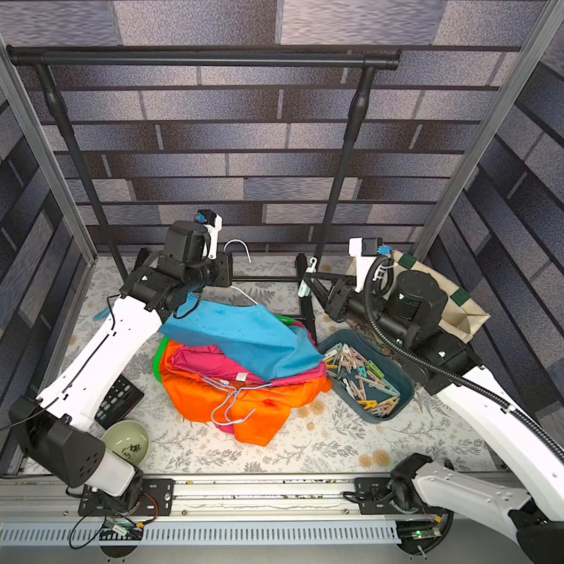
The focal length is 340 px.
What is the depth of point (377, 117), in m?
0.908
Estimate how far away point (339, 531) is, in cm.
72.1
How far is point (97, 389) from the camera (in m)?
0.445
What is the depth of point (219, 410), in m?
0.746
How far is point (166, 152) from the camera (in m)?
0.977
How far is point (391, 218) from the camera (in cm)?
116.2
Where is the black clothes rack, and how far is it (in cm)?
(366, 64), 57.0 cm
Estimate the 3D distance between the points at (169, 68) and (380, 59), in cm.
49.6
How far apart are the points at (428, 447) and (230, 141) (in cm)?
94.2
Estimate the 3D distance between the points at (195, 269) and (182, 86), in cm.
53.1
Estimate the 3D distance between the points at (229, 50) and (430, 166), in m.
0.665
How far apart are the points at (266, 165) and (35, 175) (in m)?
0.653
